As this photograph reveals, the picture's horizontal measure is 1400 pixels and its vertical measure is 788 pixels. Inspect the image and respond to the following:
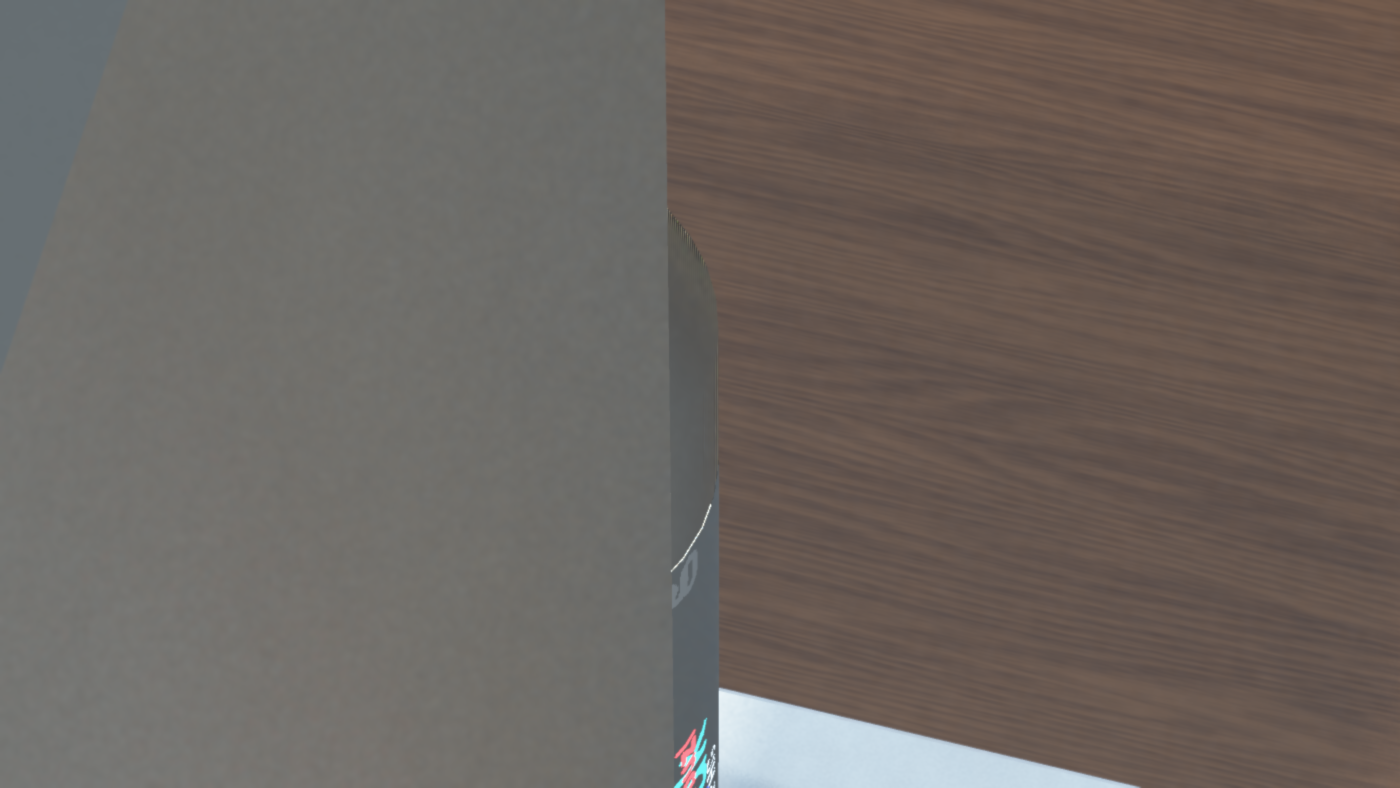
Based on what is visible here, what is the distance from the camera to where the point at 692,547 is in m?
0.83

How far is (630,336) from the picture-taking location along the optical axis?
67.4 cm

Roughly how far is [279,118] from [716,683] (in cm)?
46.8

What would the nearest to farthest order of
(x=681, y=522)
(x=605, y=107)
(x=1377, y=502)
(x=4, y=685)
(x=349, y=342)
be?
(x=4, y=685)
(x=349, y=342)
(x=605, y=107)
(x=681, y=522)
(x=1377, y=502)

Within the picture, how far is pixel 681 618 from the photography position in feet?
2.77

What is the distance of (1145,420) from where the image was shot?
1836mm

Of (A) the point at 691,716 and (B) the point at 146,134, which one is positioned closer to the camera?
(B) the point at 146,134

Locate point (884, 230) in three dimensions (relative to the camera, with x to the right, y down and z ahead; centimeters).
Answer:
(6.8, -6.0, 188.8)

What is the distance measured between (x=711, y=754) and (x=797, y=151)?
1023 millimetres

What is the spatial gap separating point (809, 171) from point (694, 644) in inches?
41.50

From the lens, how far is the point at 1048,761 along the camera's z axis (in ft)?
5.74

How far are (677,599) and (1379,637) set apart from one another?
97.1cm

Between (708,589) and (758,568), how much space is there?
94.2cm

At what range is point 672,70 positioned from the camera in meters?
1.93

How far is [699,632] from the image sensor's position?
0.86 meters

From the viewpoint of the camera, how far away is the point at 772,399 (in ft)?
6.04

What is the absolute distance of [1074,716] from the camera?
1.76 m

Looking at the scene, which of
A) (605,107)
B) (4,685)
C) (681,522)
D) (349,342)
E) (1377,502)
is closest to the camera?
(4,685)

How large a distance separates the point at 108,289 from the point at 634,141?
275 millimetres

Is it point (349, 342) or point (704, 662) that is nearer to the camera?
point (349, 342)

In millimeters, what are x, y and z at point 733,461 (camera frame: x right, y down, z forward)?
(12, 24, 1826)

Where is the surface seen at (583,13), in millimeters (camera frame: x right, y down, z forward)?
(-13, -44, 590)
